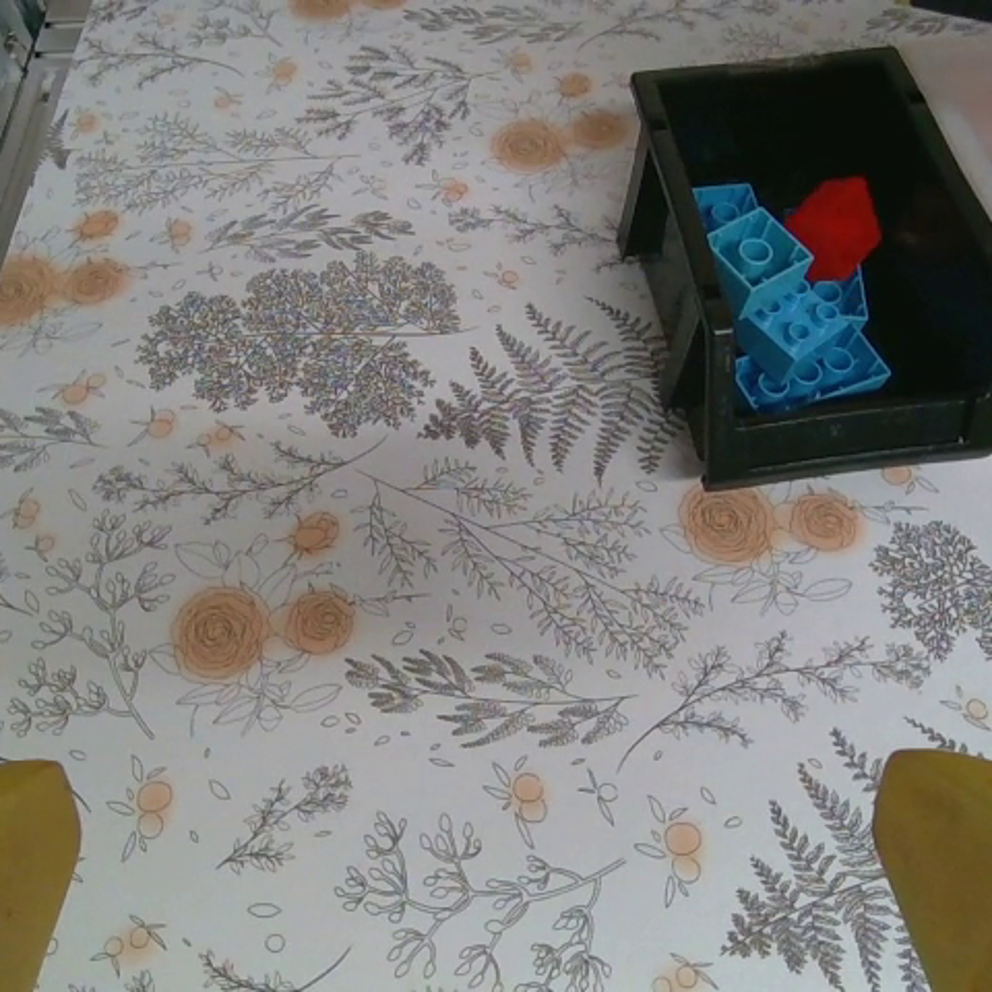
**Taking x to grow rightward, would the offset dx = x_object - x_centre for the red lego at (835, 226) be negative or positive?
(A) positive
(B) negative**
A

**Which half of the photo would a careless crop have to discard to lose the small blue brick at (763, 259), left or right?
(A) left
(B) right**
B

